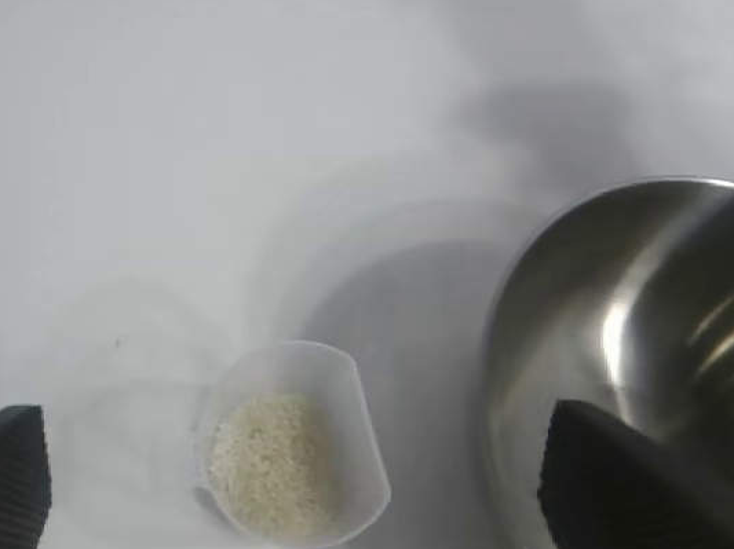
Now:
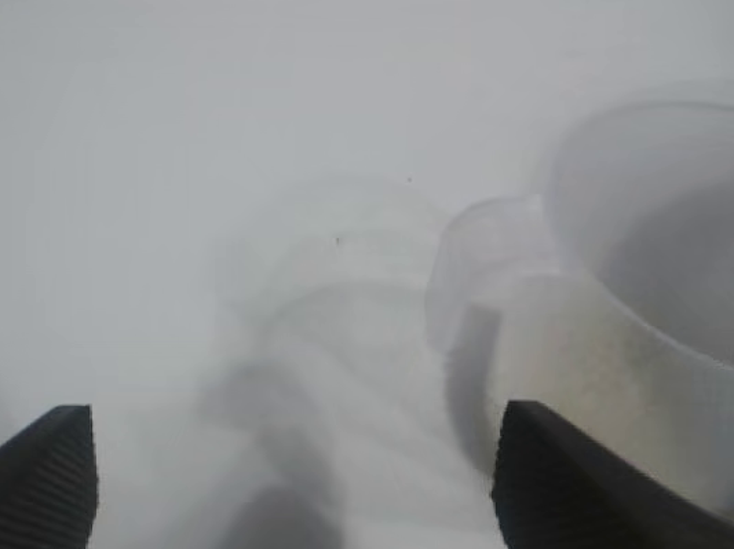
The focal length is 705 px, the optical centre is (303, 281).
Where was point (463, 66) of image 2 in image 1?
[210, 157]
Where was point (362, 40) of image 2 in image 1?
[127, 129]
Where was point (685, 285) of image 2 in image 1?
[349, 356]
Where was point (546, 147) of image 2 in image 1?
[267, 242]
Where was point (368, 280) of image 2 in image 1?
[132, 389]
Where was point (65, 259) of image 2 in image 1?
out of view
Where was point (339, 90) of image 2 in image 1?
[108, 195]
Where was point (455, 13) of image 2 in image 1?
[207, 86]
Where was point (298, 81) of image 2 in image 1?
[73, 188]
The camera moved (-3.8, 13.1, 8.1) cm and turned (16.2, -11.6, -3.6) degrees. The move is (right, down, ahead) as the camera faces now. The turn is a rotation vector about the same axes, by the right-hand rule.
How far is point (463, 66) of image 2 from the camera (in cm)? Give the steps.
Match in image 1: (210, 157)
Lens distortion: small
Corrected for the turn = (210, 157) rotated by (-16.2, 11.6, 3.6) degrees = (356, 358)
Disparity in y = 358 − 66 = 292 px
Pixels from centre = 358 − 281 = 77 px
Depth = (focal length × move down − pixels from centre × move ahead) ÷ disparity = (705 × 13.1 − 77 × 8.1) ÷ 292 = (9235.5 − 623.7) ÷ 292 = 8611.8 ÷ 292 = 29.5 cm
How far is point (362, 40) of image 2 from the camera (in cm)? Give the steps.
Match in image 1: (127, 129)
Lens distortion: small
Corrected for the turn = (127, 129) rotated by (-16.2, 11.6, 3.6) degrees = (279, 327)
Disparity in y = 327 − 40 = 287 px
Pixels from centre = 327 − 281 = 46 px
Depth = (focal length × move down − pixels from centre × move ahead) ÷ disparity = (705 × 13.1 − 46 × 8.1) ÷ 287 = (9235.5 − 372.6) ÷ 287 = 8862.9 ÷ 287 = 30.9 cm
